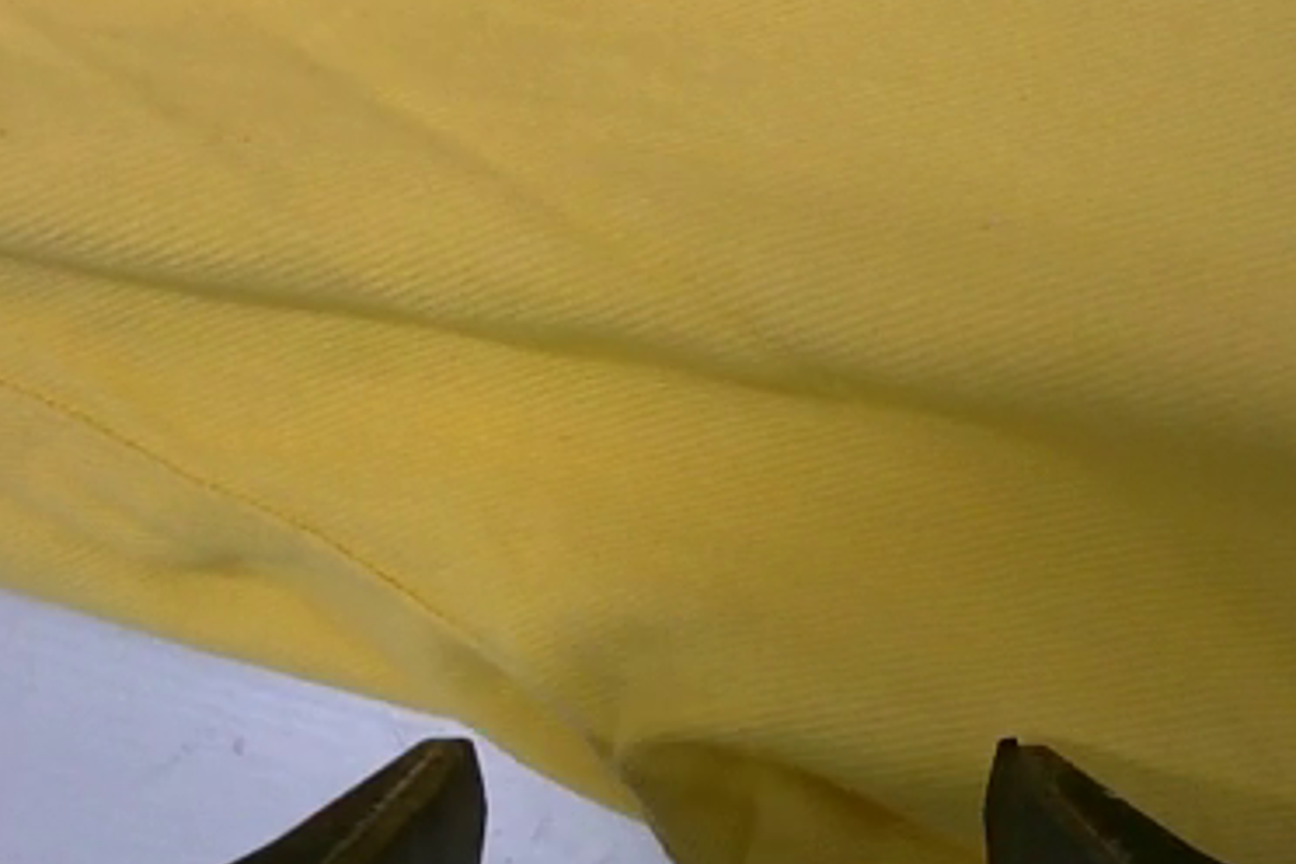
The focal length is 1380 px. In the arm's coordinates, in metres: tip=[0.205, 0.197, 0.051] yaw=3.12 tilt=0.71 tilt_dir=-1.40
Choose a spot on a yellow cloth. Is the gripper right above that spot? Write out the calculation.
Yellow cloth: pixel (764, 283)
Spot straight below the gripper: (761, 717)
Error right in the image ~ 0.001 m
Error up in the image ~ 0.054 m
Image right, in the arm's axes = (cos(yaw), sin(yaw)) = (cos(3.12), sin(3.12)) = (-1.000, 0.022)
Image up, in the arm's axes = (-sin(yaw), cos(yaw)) = (-0.022, -1.000)
Move = error right * image right + error up * image up = 0.001 * (-1.000, 0.022) + 0.054 * (-0.022, -1.000) = (-0.002, -0.054) m
Target = tip + move = (0.205, 0.197) + (-0.002, -0.054) = (0.203, 0.143) m
Distance to move = sqrt((-0.002)**2 + (-0.054)**2) = 0.054 m
Lined up (within 0.02 m)? 0.054 >= 0.02, so no
